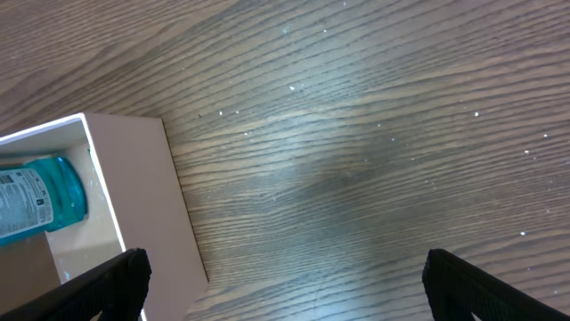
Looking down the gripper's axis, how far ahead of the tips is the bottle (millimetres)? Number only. 166
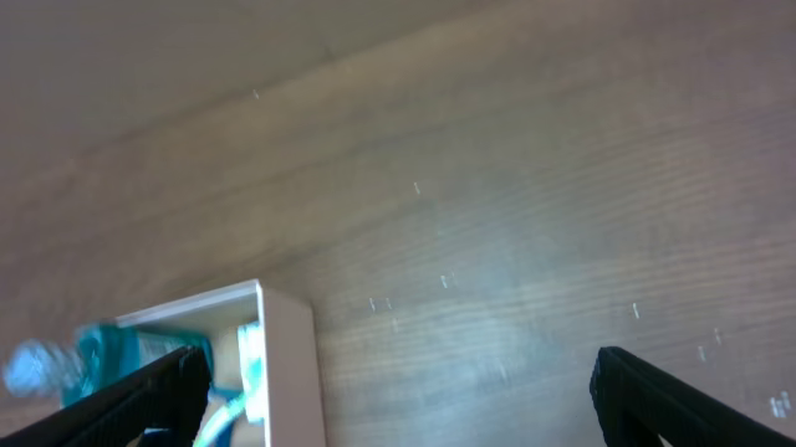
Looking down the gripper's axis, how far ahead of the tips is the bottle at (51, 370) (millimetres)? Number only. 137
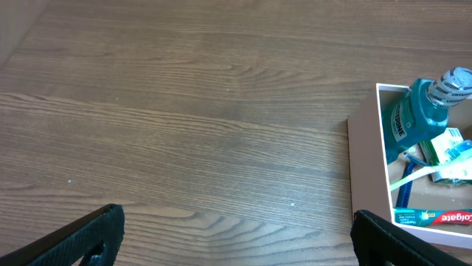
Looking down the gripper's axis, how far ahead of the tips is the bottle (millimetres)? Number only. 189
